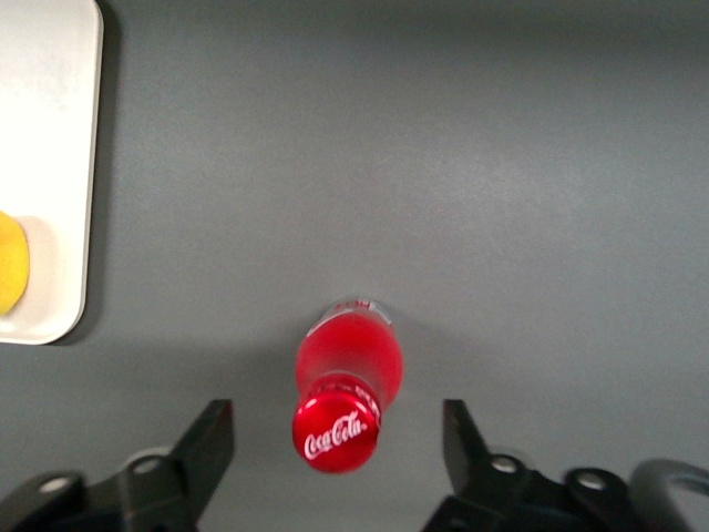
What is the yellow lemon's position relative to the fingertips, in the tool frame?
Left: 22.7cm, up: 5.2cm and forward: 14.0cm
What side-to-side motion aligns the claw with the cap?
Right: 0.3cm
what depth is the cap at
13.6cm
